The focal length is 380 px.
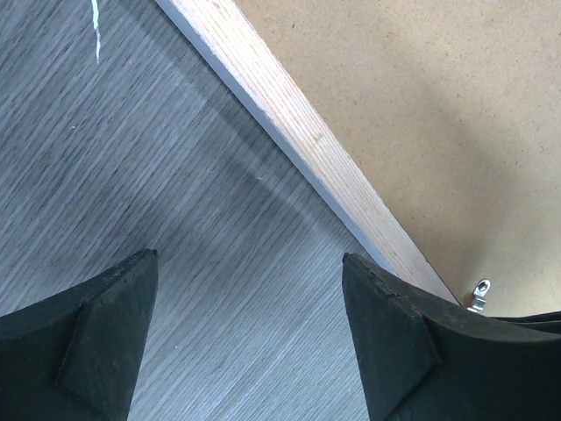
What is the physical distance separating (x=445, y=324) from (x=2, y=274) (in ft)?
0.474

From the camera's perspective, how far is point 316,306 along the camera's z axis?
18.8 cm

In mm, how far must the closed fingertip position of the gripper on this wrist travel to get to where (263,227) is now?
19

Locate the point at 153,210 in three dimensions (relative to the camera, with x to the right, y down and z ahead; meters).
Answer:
(-0.049, 0.000, 0.144)

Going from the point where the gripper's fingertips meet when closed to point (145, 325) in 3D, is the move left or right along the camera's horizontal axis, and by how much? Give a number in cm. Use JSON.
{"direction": "left", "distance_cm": 3.5}

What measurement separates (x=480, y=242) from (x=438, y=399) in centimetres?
13.4

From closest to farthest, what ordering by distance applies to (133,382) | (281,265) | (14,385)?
(14,385) → (133,382) → (281,265)

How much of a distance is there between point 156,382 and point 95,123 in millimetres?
117

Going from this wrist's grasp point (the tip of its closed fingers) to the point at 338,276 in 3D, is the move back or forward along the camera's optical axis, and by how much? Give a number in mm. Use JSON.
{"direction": "forward", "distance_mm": 39}

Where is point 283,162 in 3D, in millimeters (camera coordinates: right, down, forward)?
(1, -20, 158)

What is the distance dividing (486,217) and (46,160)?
18.8cm

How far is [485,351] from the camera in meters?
0.060

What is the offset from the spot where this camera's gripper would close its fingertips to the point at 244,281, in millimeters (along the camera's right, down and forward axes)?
(-4, 13, 20)

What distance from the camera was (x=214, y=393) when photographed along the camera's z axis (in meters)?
0.183

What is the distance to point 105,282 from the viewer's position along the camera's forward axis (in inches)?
4.05

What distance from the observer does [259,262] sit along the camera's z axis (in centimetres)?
16.8

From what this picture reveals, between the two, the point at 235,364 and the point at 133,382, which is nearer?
the point at 133,382

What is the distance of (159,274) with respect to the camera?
0.502 ft

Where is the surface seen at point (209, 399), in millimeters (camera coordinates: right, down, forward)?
(-35, 93, 183)

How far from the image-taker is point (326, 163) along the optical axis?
14.2cm

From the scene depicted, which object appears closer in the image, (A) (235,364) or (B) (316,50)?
(B) (316,50)

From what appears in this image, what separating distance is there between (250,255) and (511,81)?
133 mm

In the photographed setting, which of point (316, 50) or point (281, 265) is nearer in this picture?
point (316, 50)

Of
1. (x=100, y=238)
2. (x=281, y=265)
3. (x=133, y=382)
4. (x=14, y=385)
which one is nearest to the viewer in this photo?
(x=14, y=385)

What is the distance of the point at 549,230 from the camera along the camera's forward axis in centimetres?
20.2

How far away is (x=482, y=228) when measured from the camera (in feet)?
0.611
